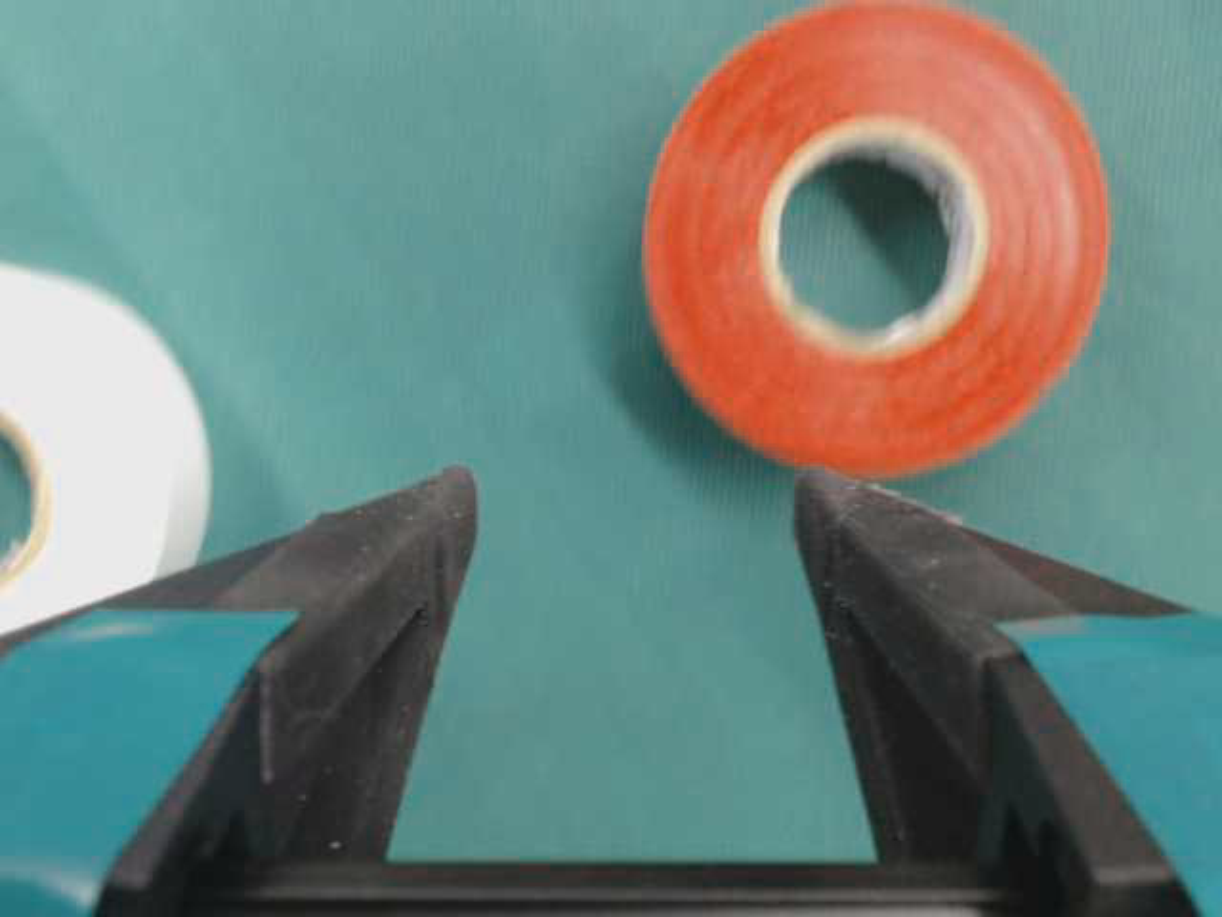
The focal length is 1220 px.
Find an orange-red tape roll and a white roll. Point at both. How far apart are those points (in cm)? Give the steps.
Orange-red tape roll: at (919, 86), depth ~ 19.3 cm
White roll: at (100, 409), depth ~ 20.9 cm
Offset across the image ~ 14.6 cm
Depth offset = 20.9 - 19.3 = 1.6 cm
Distance = sqrt(offset across the image**2 + depth offset**2) = sqrt(14.6**2 + 1.6**2) = 14.7 cm
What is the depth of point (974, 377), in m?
0.20
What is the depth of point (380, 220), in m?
0.22
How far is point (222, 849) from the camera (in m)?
0.09
